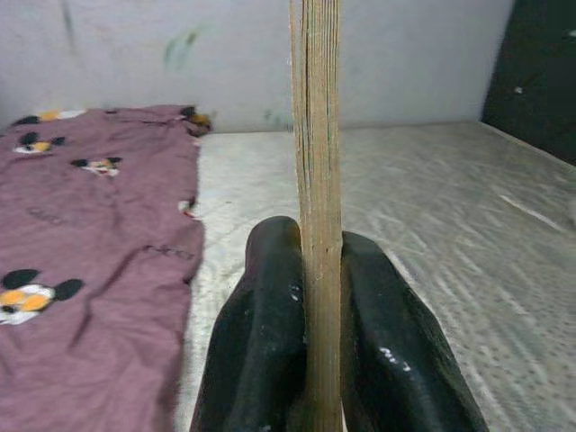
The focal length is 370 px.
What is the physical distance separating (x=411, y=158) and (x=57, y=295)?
0.959m

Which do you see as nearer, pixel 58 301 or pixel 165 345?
pixel 165 345

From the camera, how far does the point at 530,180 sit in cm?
100.0

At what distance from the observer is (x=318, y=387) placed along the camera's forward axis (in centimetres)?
7.9

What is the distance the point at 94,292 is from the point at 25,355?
0.393 feet

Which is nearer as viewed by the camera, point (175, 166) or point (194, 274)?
point (194, 274)

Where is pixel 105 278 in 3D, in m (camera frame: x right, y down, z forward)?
(-0.304, 0.104, 0.605)

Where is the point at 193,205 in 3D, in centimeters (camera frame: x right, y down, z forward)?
(-22.4, -2.3, 84.5)

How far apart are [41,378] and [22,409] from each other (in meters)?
0.038

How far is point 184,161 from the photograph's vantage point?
1014 millimetres

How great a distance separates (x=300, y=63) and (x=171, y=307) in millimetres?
536

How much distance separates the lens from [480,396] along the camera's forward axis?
45.7 centimetres

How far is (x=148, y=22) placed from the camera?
1.098 meters

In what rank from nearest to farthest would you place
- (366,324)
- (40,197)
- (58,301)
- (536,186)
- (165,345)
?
(366,324) < (165,345) < (58,301) < (40,197) < (536,186)

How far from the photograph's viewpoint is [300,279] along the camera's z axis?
72 millimetres

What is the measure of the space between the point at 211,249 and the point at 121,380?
1.010ft

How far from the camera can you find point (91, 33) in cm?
108.4

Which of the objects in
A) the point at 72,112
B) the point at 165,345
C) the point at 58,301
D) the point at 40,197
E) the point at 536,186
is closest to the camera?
the point at 165,345

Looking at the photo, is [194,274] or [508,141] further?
[508,141]

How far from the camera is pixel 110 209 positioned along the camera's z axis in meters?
0.786

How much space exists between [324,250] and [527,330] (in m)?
0.608

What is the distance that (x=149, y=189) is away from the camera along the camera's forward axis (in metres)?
0.862

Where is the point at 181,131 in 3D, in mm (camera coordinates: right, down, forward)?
(-345, -264, 1159)
